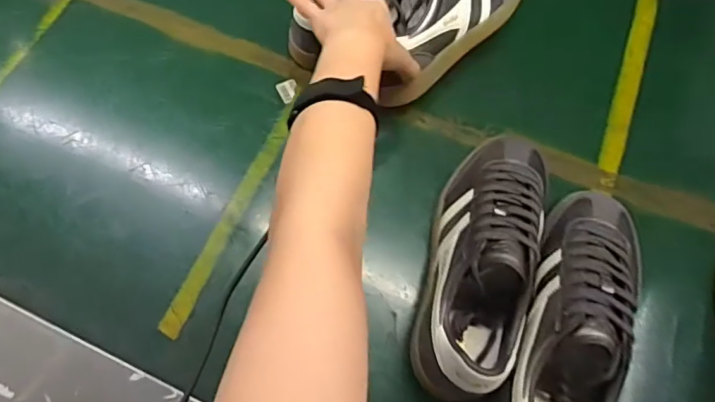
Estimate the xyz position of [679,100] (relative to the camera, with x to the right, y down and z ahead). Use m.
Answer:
(0.556, -0.181, 0.988)

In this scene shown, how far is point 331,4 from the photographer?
20.29 inches

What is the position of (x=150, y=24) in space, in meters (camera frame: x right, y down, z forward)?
(-0.265, -0.225, 0.602)

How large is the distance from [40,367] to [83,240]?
0.423 feet

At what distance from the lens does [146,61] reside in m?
0.584

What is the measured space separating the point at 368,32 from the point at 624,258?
30.9 centimetres

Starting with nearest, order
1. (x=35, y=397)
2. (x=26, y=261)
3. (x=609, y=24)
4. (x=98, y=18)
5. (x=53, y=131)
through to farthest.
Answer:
(x=35, y=397), (x=26, y=261), (x=53, y=131), (x=98, y=18), (x=609, y=24)

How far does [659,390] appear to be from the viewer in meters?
0.534

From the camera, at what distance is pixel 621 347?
430mm

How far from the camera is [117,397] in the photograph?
42.2cm

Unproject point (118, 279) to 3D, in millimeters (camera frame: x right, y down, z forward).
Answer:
(-243, 79, 480)

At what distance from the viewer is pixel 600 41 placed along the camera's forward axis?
2.824 ft

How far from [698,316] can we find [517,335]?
218 millimetres

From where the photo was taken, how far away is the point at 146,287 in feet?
1.595

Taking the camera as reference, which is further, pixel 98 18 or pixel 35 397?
pixel 98 18

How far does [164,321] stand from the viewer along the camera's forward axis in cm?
47.7

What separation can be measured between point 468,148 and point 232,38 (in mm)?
316

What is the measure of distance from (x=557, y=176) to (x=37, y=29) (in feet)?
2.160

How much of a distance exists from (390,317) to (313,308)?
0.252 metres

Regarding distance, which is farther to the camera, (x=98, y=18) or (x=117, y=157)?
(x=98, y=18)

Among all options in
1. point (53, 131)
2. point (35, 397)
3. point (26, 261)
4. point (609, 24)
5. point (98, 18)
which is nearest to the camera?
point (35, 397)

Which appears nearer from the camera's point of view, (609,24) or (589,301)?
(589,301)

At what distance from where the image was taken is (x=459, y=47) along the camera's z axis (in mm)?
592
